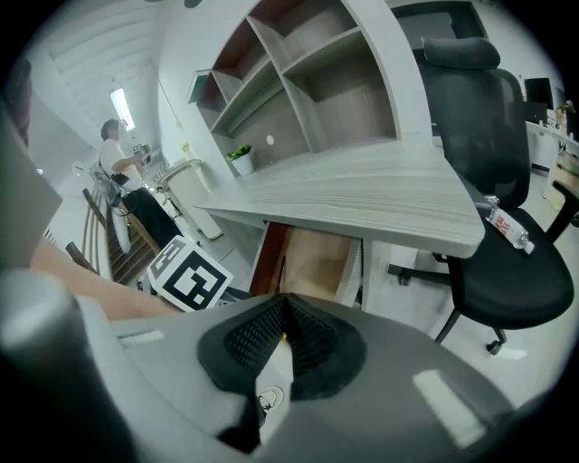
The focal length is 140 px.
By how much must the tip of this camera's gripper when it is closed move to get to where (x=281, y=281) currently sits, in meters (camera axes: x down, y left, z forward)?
(0.067, 0.007, 0.182)

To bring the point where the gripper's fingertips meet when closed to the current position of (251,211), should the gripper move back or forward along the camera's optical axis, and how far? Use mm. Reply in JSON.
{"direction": "forward", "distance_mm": 68}

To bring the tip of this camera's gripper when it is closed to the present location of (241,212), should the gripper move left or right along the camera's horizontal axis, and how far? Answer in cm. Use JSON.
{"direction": "left", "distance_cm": 6.2}

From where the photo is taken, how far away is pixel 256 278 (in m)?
0.29

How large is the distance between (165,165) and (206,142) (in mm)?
1273

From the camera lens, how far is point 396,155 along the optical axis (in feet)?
0.53

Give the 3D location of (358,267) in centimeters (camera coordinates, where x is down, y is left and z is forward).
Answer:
(5.2, -9.2, 16.3)

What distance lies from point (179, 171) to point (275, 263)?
1284 mm

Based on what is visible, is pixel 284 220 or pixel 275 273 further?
pixel 275 273

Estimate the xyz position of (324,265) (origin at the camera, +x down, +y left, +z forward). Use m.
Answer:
(0.068, -0.064, 0.233)

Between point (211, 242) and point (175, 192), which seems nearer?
point (175, 192)

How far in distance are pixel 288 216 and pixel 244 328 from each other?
9.3cm

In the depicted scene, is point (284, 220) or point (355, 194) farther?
point (284, 220)

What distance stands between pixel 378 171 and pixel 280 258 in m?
0.26

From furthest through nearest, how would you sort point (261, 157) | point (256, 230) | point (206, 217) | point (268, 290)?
point (206, 217) > point (256, 230) > point (261, 157) > point (268, 290)

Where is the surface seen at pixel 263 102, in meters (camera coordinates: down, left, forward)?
(-0.567, 0.110, 0.495)

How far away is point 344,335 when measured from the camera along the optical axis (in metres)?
0.05

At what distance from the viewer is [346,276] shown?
6.06 inches

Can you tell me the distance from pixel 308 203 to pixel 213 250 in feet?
4.15

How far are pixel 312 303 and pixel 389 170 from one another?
160mm

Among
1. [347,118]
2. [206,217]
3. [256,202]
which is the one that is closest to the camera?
[256,202]

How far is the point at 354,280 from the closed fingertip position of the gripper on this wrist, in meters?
0.11

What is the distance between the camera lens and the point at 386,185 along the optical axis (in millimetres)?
107

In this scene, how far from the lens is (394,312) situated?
1.613 feet

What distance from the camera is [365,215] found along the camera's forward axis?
86 mm

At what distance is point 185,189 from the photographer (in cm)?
107.9

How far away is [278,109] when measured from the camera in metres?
0.49
